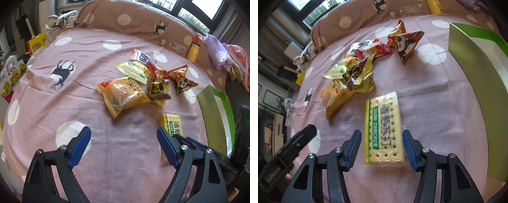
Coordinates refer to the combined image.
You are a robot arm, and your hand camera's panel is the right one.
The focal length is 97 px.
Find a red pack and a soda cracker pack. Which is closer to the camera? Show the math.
Red pack: pixel (376, 50), depth ≈ 19.8 cm
Soda cracker pack: pixel (383, 129), depth ≈ 12.6 cm
Depths: 12.6 < 19.8
Closer: soda cracker pack
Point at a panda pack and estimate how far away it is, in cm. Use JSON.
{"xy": [405, 40], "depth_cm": 14.2}
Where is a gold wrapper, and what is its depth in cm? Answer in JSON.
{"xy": [355, 71], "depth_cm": 15.8}
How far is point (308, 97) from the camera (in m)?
0.279
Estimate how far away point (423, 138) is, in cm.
12.2
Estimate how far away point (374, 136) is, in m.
0.124
